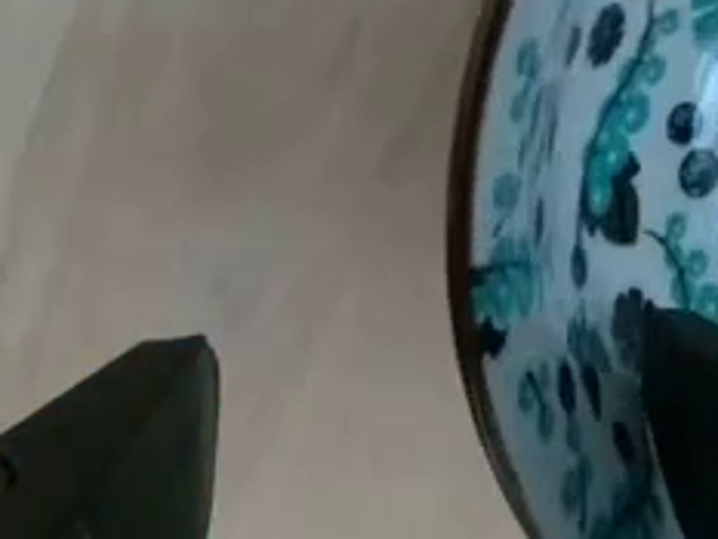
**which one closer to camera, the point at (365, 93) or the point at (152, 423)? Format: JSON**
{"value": "point at (152, 423)"}

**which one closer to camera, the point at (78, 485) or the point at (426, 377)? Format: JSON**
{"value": "point at (78, 485)"}

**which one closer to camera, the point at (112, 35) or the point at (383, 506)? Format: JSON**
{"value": "point at (112, 35)"}

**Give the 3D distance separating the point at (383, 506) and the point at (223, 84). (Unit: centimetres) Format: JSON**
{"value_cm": 7.2}

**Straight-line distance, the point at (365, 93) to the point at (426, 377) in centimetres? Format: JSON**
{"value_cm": 4.5}

